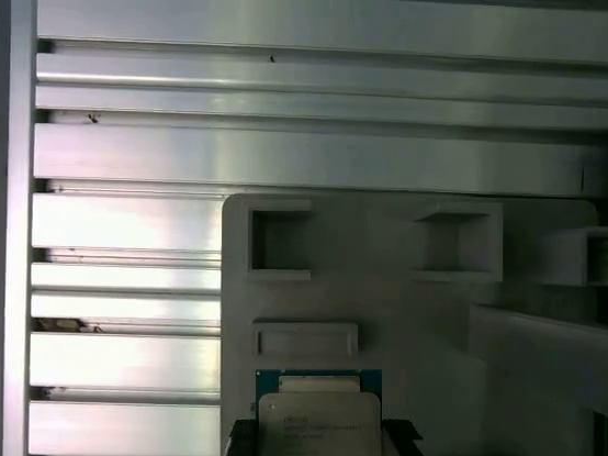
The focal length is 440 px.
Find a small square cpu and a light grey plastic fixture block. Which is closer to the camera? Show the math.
Small square cpu: pixel (319, 418), depth ≈ 15.2 cm
Light grey plastic fixture block: pixel (463, 231), depth ≈ 23.8 cm
Compare the depths: 15.2 < 23.8
Closer: small square cpu
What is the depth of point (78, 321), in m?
0.251
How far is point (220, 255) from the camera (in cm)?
25.0
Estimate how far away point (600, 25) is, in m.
0.252
